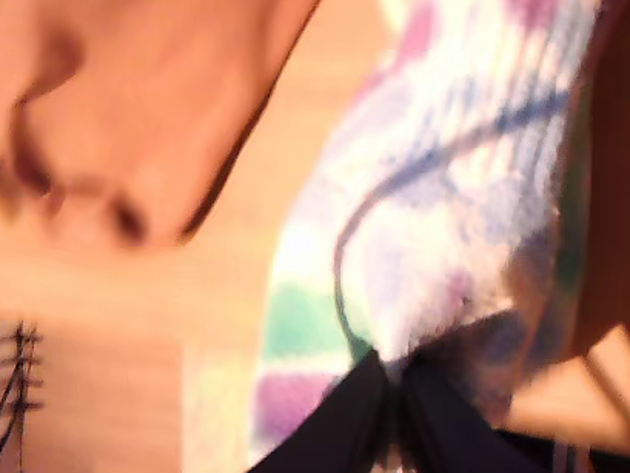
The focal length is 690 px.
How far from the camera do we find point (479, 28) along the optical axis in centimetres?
13.9

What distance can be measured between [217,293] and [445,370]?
0.146 m

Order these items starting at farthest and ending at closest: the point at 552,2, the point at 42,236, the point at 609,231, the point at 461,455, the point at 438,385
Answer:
the point at 42,236, the point at 609,231, the point at 552,2, the point at 438,385, the point at 461,455

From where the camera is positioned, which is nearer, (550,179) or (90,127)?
(550,179)

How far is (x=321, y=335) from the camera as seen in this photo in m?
0.133

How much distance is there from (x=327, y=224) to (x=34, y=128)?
162mm

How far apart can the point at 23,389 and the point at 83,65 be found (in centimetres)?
135.9

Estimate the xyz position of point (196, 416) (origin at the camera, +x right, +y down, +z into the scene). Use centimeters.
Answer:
(-20.5, 31.4, 125.1)

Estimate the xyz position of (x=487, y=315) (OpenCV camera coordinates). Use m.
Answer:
(0.031, 0.014, 0.123)

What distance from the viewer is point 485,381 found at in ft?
0.423

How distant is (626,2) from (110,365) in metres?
1.294

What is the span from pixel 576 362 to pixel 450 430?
0.117 m

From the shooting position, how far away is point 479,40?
138 mm

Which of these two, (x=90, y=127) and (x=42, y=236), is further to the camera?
(x=42, y=236)

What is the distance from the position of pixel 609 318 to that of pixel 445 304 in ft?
0.318

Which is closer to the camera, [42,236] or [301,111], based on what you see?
[301,111]

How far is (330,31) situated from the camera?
0.739 ft

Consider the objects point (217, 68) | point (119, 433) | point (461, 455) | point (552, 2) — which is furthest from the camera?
point (119, 433)

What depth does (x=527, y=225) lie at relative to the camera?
0.125 meters

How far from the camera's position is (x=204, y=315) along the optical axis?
0.262 metres

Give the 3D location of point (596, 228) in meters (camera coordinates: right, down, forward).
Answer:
(0.080, -0.002, 0.191)

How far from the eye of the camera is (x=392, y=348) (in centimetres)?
11.6

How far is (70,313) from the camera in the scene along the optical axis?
0.960ft
